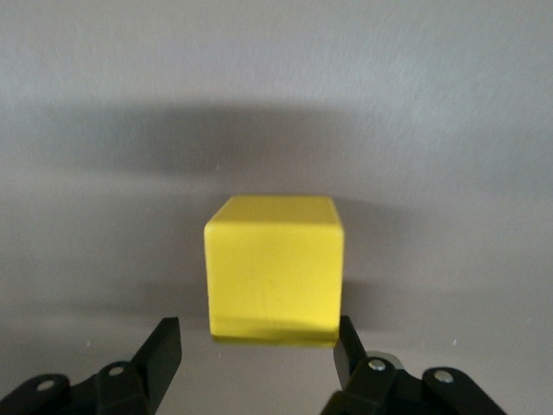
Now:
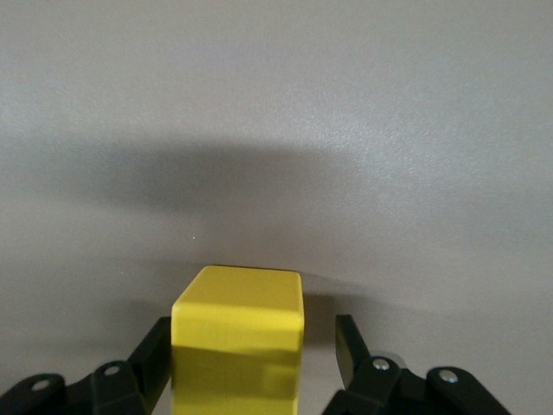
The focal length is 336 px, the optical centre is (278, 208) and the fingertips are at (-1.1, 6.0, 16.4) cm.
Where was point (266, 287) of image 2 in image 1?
[299, 208]
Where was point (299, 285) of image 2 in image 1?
[332, 205]
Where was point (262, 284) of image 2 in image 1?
[293, 205]
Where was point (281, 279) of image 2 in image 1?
[312, 201]
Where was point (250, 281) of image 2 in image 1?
[281, 205]
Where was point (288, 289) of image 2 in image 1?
[321, 208]
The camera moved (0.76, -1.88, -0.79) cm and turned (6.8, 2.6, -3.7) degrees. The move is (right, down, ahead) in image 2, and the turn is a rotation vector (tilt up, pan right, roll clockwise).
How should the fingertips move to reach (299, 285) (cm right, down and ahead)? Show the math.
In image 1: (332, 205)
Lens distortion: small
Without the rotation = (332, 205) rotated by (-6.8, -2.6, 3.7) degrees = (316, 248)
Parallax in y = 248 - 285 = -37 px
Pixels from centre = 248 - 208 = 40 px
Depth = (focal length * move down - pixels from centre * move ahead) / parallax = (336 * (-1.88) - 40 * (-0.79)) / (-37) = (-631.68 - (-31.6)) / (-37) = -600.08 / (-37) = 16.2 cm
Right of the camera = (x - centre x) * depth / focal length = (299 - 278) * 16.2 / 336 = 1.0 cm
Down from the camera = (y - centre y) * depth / focal length = (285 - 208) * 16.2 / 336 = 3.7 cm
Offset = (right, down, depth) - fingertips = (1.0, 3.7, 16.2) - (-1.1, 6.0, 16.4) = (2.1, -2.3, -0.2) cm
Would closing now pinch that exact spot? no
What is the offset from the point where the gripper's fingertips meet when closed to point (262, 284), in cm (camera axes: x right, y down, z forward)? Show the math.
In image 1: (293, 205)
Lens distortion: small
Without the rotation = (293, 205) rotated by (-6.8, -2.6, 3.7) degrees = (277, 245)
Parallax in y = 245 - 284 = -39 px
Pixels from centre = 245 - 208 = 37 px
Depth = (focal length * move down - pixels from centre * move ahead) / parallax = (336 * (-1.88) - 37 * (-0.79)) / (-39) = (-631.68 - (-29.23)) / (-39) = -602.45 / (-39) = 15.4 cm
Right of the camera = (x - centre x) * depth / focal length = (262 - 278) * 15.4 / 336 = -0.7 cm
Down from the camera = (y - centre y) * depth / focal length = (284 - 208) * 15.4 / 336 = 3.5 cm
Offset = (right, down, depth) - fingertips = (-0.7, 3.5, 15.4) - (-1.1, 6.0, 16.4) = (0.4, -2.5, -1.0) cm
Would closing now pinch that exact spot? no
